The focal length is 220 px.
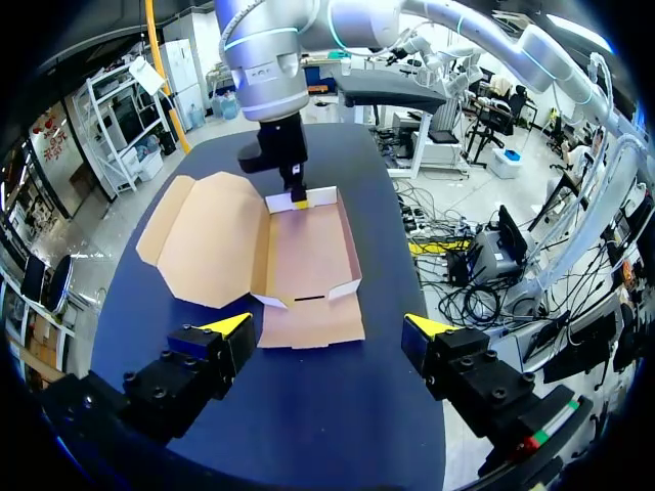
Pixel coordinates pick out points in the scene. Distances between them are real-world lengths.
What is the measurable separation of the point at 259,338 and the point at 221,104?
4.00m

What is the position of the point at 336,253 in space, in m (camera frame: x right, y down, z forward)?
(0.011, 0.021, 0.352)

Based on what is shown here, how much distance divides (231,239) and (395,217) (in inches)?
11.59

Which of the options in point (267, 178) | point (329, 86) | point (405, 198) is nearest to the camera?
point (267, 178)

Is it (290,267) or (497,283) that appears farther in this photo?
(497,283)

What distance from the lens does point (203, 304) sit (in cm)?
22.9

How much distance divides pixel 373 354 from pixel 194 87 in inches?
192.15

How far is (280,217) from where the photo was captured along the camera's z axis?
16.07 inches

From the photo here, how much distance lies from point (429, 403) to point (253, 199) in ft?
1.41

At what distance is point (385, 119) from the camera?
216.1 cm

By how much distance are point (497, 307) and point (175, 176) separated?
152.0 centimetres

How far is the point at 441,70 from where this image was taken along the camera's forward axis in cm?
130.0

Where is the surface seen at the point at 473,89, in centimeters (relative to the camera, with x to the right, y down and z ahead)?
(143.2, -150.0, 139.2)

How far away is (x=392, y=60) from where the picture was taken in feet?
3.48

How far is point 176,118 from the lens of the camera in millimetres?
725

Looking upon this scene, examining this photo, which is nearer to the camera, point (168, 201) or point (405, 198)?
point (168, 201)

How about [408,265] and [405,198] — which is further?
[405,198]

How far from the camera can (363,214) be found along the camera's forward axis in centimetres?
40.7

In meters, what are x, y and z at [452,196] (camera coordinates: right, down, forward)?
(1.035, -0.362, 1.579)

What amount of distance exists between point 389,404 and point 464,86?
2.06m

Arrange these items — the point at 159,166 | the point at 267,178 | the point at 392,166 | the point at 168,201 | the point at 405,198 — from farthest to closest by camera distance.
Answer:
the point at 159,166 > the point at 392,166 > the point at 405,198 > the point at 267,178 > the point at 168,201

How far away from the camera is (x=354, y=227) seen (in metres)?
0.39

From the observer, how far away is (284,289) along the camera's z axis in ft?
1.03
